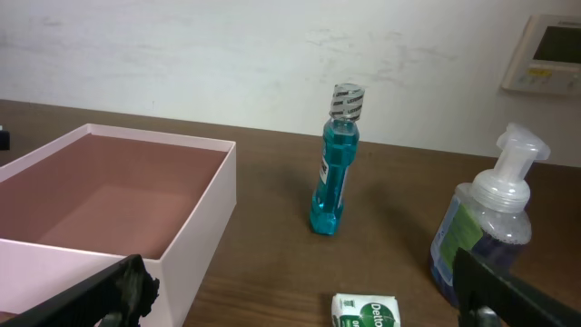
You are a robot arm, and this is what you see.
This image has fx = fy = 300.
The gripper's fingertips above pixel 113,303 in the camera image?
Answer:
yes
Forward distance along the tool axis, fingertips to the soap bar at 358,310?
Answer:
0.097 meters
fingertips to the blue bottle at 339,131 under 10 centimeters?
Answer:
no
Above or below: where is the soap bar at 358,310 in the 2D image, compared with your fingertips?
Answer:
below
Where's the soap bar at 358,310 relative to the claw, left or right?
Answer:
right
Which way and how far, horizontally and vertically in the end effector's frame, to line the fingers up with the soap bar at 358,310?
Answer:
right 0.057 meters / down 0.139 meters
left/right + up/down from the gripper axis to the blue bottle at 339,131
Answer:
right 0.051 meters / down 0.024 meters
